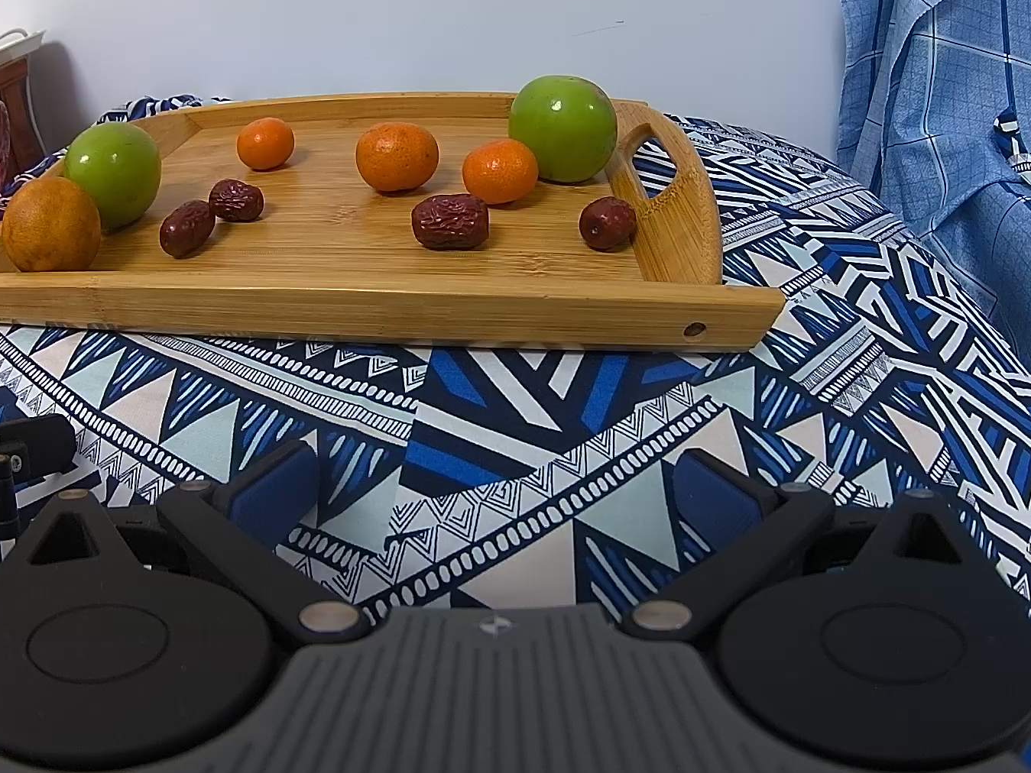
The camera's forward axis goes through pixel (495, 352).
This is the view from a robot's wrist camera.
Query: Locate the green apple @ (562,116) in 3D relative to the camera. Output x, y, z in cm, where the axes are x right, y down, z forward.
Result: 3.2, -9.7, 26.6
